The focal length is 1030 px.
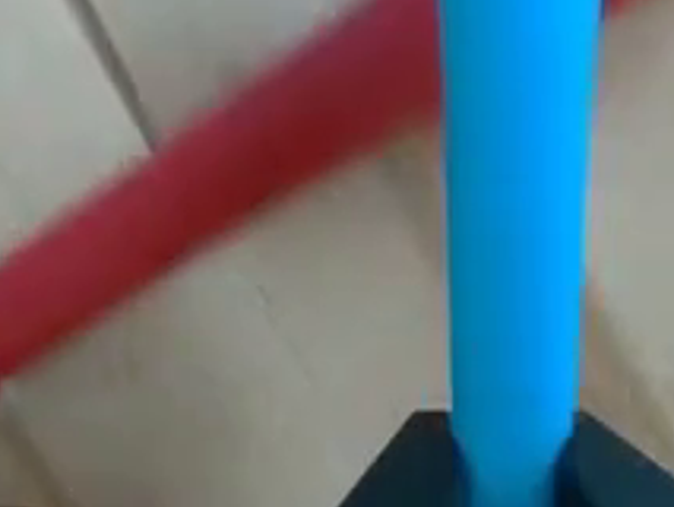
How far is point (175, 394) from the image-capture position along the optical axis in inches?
5.48

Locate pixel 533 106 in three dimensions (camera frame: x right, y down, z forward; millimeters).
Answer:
(16, -12, 82)

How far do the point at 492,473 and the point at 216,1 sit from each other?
76 millimetres

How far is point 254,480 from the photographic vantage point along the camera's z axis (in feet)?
0.46

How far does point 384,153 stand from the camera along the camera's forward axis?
0.448 ft

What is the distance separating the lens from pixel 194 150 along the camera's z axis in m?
0.13

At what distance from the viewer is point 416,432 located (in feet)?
0.32

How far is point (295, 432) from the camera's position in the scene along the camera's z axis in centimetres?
13.8

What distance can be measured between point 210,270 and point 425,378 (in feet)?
0.10

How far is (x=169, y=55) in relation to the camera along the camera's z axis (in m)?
0.14

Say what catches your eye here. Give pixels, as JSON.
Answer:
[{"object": "blue spatula", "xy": [511, 106]}]

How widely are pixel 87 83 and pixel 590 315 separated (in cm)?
7.3

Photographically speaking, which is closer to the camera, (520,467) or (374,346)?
(520,467)

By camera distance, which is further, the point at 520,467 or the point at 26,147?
the point at 26,147

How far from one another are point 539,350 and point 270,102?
5.7cm

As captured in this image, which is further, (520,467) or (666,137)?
(666,137)

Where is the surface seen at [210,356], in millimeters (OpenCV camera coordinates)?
(-17, 14, 139)

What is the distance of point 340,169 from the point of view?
136 millimetres
